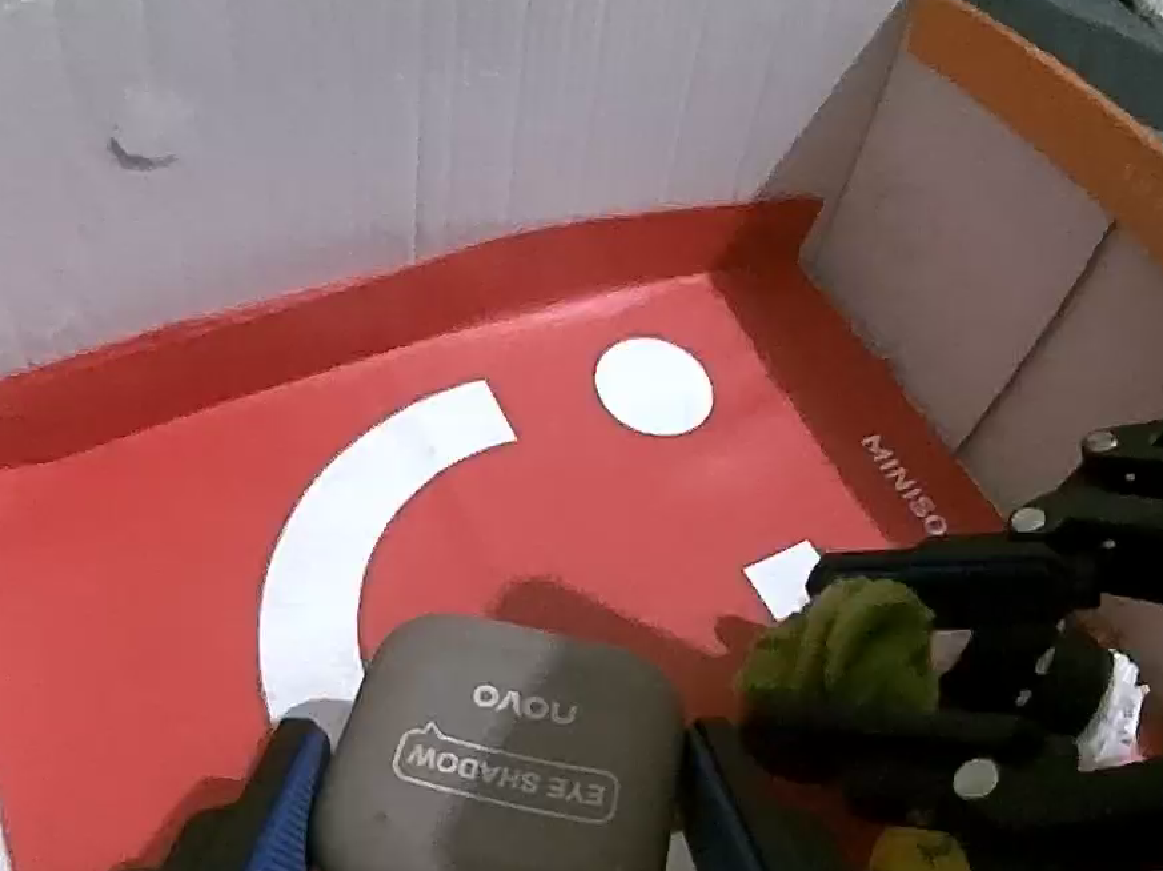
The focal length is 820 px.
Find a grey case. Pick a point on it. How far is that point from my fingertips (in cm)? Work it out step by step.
Where the fingertips would meet: at (500, 745), depth ≈ 13.1 cm
Grey case: at (497, 798), depth ≈ 10.3 cm
Ahead = object depth - fingertip depth = 10.3 - 13.1 = -2.8 cm
Right of the fingertips ≈ 0.0 cm
Down from the fingertips ≈ 0.0 cm
Distance = sqrt(ahead^2 + right^2 + down^2) = sqrt((-2.8)^2 + 0.0^2 + 0.0^2) = 2.8 cm
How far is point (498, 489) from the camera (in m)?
0.191
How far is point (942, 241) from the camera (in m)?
0.201
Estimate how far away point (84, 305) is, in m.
0.155
